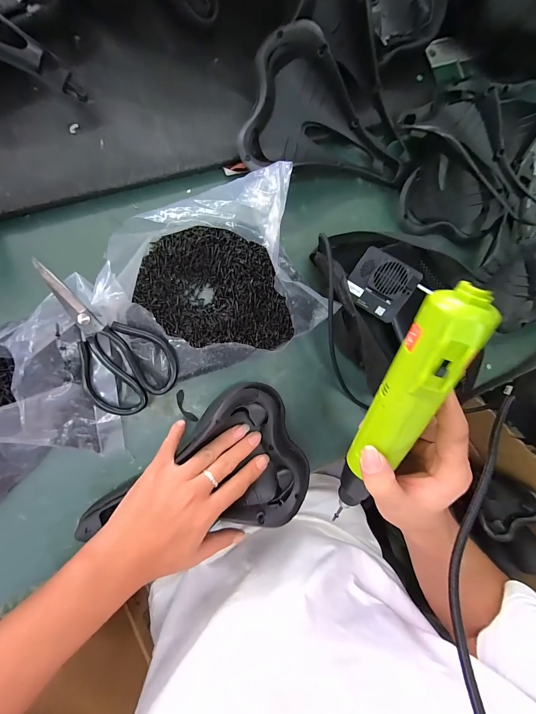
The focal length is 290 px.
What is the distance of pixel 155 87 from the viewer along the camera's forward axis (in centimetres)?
36.7

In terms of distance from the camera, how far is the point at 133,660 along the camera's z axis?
17.65 inches

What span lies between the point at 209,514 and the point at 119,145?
44.2 cm

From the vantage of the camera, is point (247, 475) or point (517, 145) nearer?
point (247, 475)

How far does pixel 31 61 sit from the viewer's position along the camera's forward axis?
305 millimetres

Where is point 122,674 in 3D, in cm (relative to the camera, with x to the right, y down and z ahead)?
(-20.9, 45.7, 42.0)

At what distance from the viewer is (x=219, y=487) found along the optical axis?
315 millimetres

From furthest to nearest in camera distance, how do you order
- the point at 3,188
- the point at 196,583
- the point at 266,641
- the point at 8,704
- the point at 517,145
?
the point at 517,145
the point at 196,583
the point at 3,188
the point at 266,641
the point at 8,704

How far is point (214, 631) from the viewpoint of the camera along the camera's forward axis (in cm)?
30.4

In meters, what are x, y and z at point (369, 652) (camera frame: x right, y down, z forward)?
(0.092, 0.265, 0.263)

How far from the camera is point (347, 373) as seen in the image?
401mm

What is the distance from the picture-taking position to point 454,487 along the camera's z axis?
0.770 feet

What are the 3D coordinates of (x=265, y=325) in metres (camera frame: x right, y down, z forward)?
(-0.003, -0.041, 0.385)

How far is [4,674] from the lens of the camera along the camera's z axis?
0.224 metres

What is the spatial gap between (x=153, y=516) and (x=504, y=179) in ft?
2.017

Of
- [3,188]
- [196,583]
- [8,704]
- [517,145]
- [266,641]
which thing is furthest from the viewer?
[517,145]

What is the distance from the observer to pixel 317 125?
0.392m

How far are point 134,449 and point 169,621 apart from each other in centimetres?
21.7

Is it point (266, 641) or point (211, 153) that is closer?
point (266, 641)

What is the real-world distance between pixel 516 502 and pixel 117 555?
36.39 inches

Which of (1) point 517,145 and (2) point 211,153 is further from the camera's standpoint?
(1) point 517,145

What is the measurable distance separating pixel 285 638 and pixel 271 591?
0.158 ft
